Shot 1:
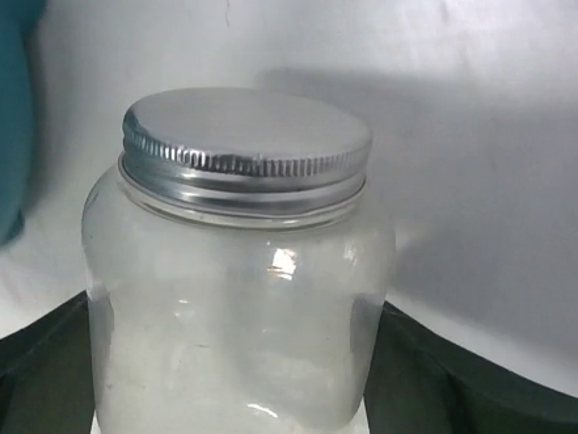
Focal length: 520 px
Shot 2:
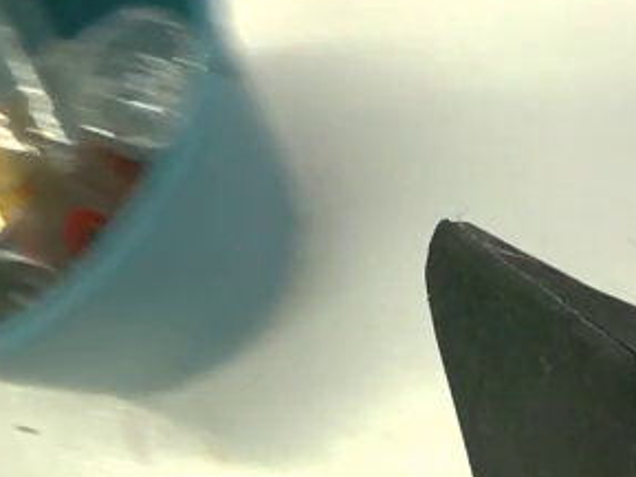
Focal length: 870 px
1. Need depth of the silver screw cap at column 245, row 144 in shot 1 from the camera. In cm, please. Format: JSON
{"answer_cm": 9.6}
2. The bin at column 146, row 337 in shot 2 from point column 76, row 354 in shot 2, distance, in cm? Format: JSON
{"answer_cm": 4.8}
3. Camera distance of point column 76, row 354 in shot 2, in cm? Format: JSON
{"answer_cm": 34.8}
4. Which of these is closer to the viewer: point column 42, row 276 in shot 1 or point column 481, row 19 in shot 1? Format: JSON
{"answer": "point column 481, row 19 in shot 1"}
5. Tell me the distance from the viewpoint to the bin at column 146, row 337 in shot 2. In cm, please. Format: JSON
{"answer_cm": 39.1}
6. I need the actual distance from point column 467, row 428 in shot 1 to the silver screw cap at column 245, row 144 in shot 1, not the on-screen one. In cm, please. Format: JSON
{"answer_cm": 5.9}
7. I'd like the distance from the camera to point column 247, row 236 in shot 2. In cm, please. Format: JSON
{"answer_cm": 44.3}
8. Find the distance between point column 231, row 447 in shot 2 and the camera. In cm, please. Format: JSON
{"answer_cm": 52.8}
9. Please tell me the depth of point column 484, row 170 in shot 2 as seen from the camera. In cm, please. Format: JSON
{"answer_cm": 54.3}
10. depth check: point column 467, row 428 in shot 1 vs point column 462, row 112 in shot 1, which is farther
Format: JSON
{"answer": "point column 462, row 112 in shot 1"}
